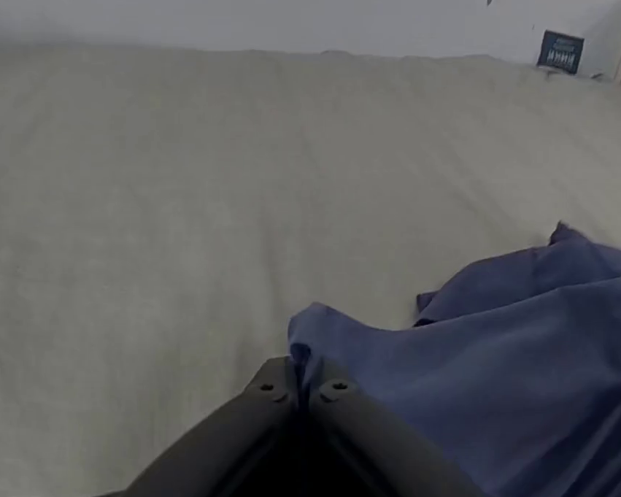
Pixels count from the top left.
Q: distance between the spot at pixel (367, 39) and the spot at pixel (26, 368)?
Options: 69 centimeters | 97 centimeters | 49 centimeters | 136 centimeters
97 centimeters
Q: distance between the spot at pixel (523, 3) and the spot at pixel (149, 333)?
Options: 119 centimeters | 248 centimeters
119 centimeters
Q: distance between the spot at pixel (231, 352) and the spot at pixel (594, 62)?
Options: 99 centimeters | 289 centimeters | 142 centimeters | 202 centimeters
142 centimeters
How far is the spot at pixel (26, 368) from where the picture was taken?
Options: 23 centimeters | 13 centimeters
23 centimeters
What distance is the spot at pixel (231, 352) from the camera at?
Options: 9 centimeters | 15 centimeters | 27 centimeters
27 centimeters
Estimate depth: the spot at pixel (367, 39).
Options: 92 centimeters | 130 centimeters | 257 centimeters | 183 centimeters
92 centimeters
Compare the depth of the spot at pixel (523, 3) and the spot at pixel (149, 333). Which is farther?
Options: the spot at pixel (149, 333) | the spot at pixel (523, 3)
the spot at pixel (523, 3)
